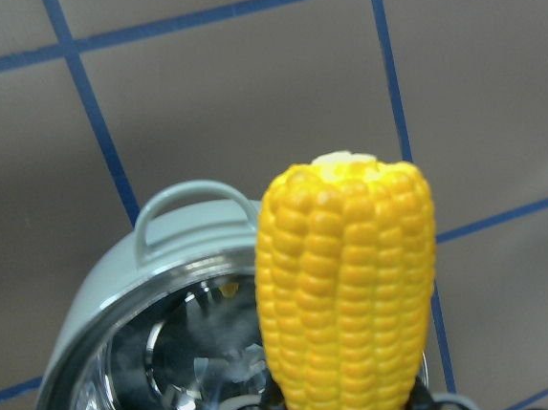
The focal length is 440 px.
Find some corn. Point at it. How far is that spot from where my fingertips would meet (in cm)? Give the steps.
Where the fingertips would meet: at (337, 375), depth ≈ 16.0 cm
Corn: at (345, 248), depth ≈ 10.1 cm
Forward = object depth - fingertip depth = 10.1 - 16.0 = -5.9 cm
Right of the fingertips ≈ -0.2 cm
Down from the fingertips ≈ -5.1 cm
Total distance = √(forward² + right² + down²) = √((-5.9)² + (-0.2)² + (-5.1)²) = 7.8 cm
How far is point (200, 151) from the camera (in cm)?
35.3
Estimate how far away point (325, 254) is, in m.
0.101
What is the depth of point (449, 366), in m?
0.467
